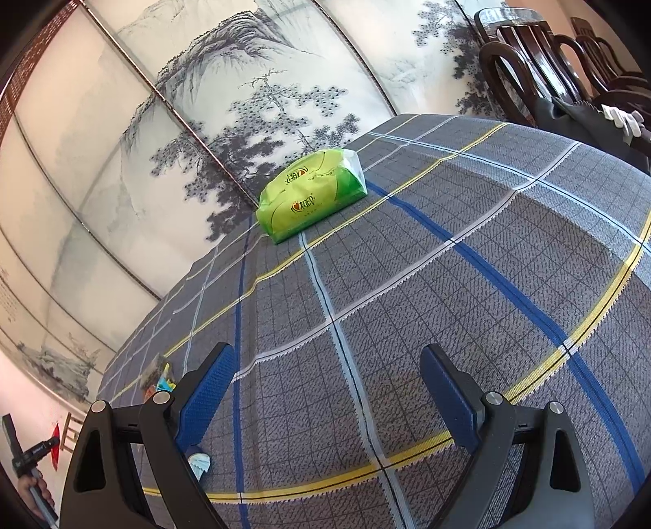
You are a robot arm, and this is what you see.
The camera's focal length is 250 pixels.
A straight line from point [433, 254] to the green tissue pack at pixel [313, 195] would be 16 cm long.
The direct distance between point [400, 143] and point [170, 245] works out to 68 cm.
The green tissue pack at pixel [313, 195] sits 27 cm from the camera.
The distance from the camera to point [406, 363] is 13 cm.
From where the picture was taken, point [387, 348] is about 14 cm away.
The distance from the camera to point [480, 200] is 17 cm.
The distance from point [480, 200] to point [406, 363] is 14 cm.
